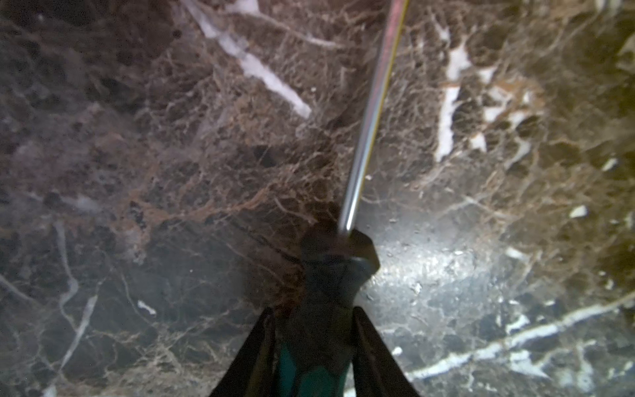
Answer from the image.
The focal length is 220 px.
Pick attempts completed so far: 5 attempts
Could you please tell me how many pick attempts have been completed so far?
5 attempts

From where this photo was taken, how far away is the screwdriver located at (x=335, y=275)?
Approx. 78 mm

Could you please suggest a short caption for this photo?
Screwdriver on a marble surface

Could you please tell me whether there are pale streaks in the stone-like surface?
Yes, there are.

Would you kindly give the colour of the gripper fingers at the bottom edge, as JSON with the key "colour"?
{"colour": "black"}

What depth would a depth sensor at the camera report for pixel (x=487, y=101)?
Approx. 83 mm

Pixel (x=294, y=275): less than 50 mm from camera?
No

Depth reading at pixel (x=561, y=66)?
Approx. 81 mm

